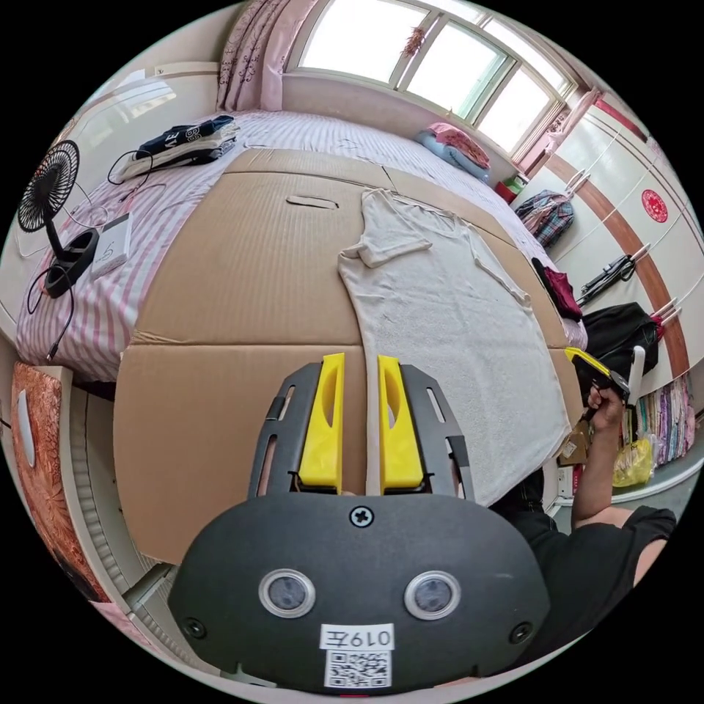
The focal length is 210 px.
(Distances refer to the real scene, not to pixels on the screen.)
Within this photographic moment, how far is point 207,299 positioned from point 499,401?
2.279 ft

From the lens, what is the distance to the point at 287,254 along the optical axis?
16.55 inches

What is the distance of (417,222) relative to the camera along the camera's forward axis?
636 millimetres

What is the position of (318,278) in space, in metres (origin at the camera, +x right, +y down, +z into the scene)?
(-0.079, -0.171, 0.417)

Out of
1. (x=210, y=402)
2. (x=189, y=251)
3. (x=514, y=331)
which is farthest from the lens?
(x=514, y=331)

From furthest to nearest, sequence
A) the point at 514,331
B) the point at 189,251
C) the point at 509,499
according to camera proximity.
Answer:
the point at 514,331, the point at 509,499, the point at 189,251

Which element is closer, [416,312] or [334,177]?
[416,312]

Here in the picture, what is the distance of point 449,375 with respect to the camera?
415 millimetres

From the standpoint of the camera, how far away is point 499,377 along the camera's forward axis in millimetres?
471

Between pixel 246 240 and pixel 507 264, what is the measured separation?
1.131 m

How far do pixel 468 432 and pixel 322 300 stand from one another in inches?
16.03

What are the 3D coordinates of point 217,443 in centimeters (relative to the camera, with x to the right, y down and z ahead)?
(-20.8, 12.7, 25.3)

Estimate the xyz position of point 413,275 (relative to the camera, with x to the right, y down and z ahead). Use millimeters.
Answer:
(150, -218, 502)

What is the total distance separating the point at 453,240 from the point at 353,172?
54.7 centimetres

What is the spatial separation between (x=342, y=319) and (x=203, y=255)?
1.177 feet

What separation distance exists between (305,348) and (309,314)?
7.3cm

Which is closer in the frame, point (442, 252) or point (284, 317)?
point (284, 317)

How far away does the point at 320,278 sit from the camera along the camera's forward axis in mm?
418

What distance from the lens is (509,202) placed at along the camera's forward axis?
92.72 inches

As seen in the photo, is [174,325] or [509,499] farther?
[509,499]

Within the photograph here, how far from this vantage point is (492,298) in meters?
0.598

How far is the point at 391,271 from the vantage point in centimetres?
48.3

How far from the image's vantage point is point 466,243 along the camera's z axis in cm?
70.0
